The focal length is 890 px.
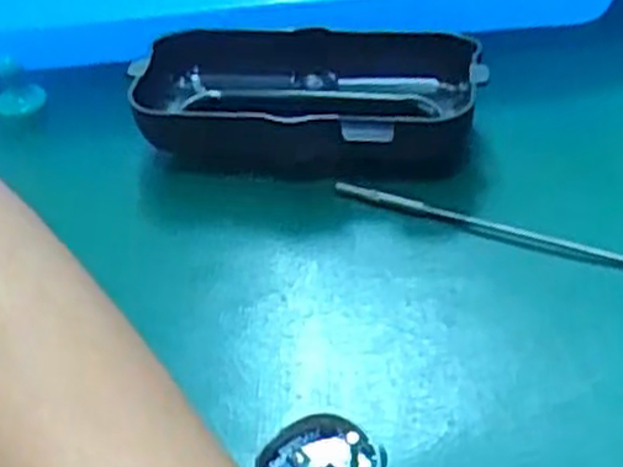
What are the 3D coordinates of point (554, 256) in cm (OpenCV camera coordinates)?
(6.7, 0.6, 24.9)

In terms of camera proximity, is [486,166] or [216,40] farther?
[216,40]

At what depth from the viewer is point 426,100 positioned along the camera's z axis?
0.30 metres

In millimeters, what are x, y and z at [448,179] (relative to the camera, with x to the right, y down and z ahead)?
(43, -17, 279)

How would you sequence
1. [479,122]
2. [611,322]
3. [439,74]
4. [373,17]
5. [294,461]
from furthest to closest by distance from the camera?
[373,17]
[439,74]
[479,122]
[611,322]
[294,461]

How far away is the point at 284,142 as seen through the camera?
0.897ft

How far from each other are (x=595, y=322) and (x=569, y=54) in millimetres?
132

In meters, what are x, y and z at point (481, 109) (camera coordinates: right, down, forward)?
(0.052, -0.038, 0.273)

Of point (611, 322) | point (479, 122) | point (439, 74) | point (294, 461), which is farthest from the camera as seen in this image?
point (439, 74)

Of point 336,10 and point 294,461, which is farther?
point 336,10

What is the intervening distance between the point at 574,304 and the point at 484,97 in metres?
0.07

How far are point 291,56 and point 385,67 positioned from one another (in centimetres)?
3.2

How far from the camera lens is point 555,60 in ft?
1.08

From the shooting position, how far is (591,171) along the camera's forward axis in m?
0.28

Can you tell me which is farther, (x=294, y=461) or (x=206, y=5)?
(x=206, y=5)

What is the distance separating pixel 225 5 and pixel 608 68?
0.14m

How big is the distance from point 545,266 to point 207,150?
4.38 inches

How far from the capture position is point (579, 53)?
0.33 m

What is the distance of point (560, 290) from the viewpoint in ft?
0.80

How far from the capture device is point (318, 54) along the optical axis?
0.31 metres

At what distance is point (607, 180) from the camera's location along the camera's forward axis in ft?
0.92

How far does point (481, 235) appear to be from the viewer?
0.850 ft
